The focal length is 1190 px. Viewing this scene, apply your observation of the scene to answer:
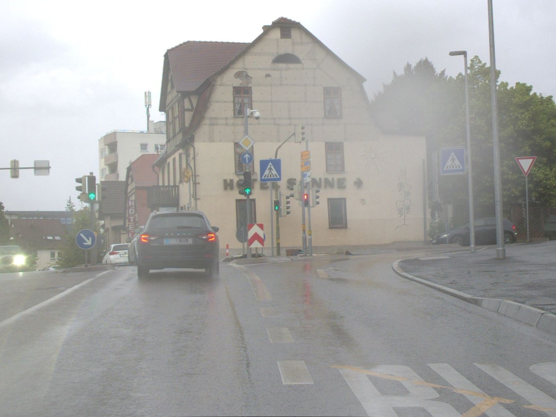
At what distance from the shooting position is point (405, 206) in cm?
6545

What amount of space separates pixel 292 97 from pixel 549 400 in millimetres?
56053

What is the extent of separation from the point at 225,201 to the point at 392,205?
30.5ft

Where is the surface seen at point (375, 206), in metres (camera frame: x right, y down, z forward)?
(5.33, -0.13, 65.02)

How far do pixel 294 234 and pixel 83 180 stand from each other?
29.7 m

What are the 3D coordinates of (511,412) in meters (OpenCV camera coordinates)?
(1.66, 1.44, 8.48)

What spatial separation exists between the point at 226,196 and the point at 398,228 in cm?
968

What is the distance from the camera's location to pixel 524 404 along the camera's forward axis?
8772mm

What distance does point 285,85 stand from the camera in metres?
64.4

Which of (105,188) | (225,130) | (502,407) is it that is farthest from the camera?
(225,130)

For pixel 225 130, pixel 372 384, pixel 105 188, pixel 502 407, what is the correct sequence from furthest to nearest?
pixel 225 130 > pixel 105 188 > pixel 372 384 > pixel 502 407

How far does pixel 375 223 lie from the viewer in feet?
213

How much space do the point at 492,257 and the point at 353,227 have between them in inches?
1315

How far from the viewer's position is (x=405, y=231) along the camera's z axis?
65.3 metres

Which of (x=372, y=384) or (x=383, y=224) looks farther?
(x=383, y=224)

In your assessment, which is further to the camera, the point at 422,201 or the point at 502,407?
the point at 422,201

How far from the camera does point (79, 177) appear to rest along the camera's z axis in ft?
115

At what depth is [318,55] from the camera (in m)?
64.9

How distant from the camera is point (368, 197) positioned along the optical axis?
213 feet

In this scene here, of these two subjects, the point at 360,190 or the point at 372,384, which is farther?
the point at 360,190

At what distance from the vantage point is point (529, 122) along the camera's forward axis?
66136 mm

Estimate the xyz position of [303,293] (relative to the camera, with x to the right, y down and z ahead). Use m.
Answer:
(0.82, 2.77, 38.88)

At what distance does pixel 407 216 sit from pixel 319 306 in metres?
27.5
